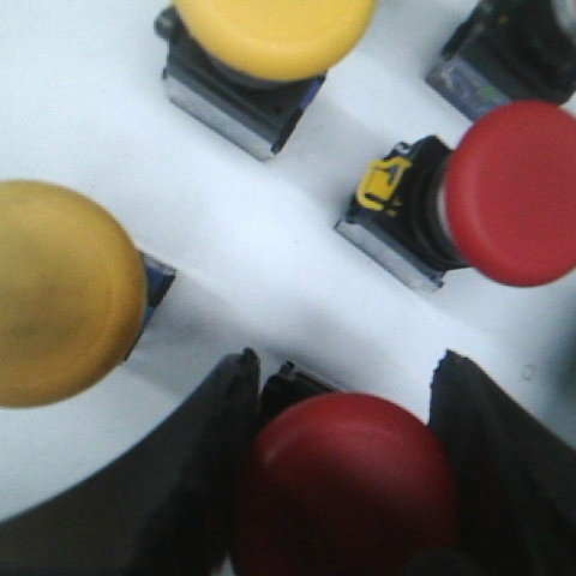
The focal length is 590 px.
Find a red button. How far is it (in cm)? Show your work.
Position in the image: (346, 479)
Edges: (241, 484), (453, 484)
Size in the image = 453 - 241 = 212 px
Real size ≈ 3.6 cm
Depth = focal length · real size / size in the image = 590 · 3.6 / 212 = 10.0 cm
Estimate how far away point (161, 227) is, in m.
0.174
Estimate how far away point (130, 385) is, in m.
0.170
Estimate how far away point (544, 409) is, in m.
0.206
